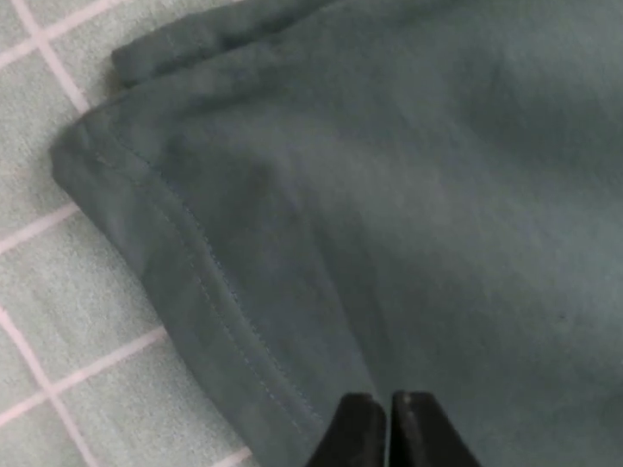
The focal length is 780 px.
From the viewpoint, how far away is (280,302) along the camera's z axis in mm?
189

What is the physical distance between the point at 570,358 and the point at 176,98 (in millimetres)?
110

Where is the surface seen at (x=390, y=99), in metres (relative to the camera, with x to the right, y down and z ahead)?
(0.018, -0.030, 0.174)

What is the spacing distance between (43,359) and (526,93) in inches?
5.30

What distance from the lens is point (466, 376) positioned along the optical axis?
7.18 inches

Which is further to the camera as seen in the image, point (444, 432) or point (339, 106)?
point (339, 106)

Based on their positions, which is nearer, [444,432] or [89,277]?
[444,432]

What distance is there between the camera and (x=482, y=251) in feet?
0.58

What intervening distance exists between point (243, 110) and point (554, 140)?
7.1cm

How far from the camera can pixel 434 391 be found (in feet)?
0.60

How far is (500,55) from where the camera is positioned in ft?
0.55

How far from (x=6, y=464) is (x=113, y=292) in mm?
56

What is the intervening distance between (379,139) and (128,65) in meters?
0.06

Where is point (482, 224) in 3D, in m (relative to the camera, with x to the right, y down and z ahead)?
(0.039, -0.002, 0.174)

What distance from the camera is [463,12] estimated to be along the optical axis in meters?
0.17

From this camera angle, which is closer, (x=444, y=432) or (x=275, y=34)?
(x=444, y=432)

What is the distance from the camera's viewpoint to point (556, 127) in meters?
0.17

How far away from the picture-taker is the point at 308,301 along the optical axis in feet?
0.61

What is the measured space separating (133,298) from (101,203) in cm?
2.4

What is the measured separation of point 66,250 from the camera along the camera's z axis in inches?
7.77

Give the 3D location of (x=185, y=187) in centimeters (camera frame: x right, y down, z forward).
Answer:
(-3.0, -1.1, 18.9)
